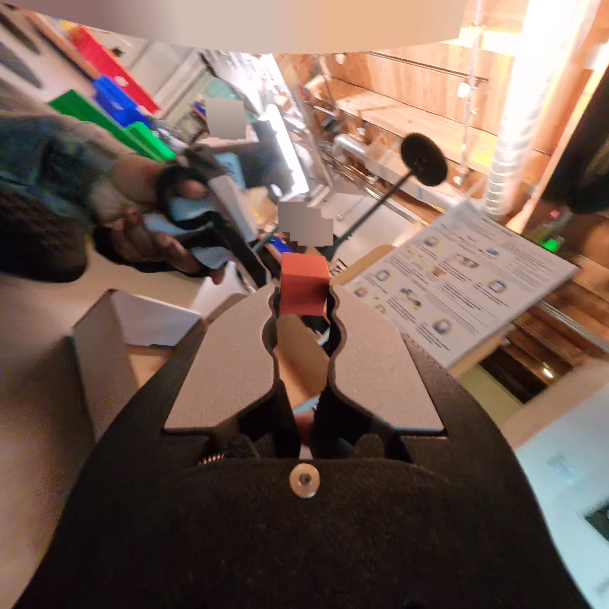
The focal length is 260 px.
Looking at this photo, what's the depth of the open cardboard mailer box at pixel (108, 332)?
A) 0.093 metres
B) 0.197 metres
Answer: B)
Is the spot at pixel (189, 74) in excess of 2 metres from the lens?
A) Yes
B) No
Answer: A)
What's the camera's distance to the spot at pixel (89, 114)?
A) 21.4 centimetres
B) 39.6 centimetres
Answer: B)
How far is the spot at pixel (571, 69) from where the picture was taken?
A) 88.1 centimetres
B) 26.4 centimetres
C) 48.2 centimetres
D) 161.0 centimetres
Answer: D)
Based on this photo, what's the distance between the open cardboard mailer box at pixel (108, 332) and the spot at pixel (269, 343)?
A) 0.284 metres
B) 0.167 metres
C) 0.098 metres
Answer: B)
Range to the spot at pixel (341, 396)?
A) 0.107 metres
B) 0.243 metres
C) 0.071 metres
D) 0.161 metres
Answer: C)
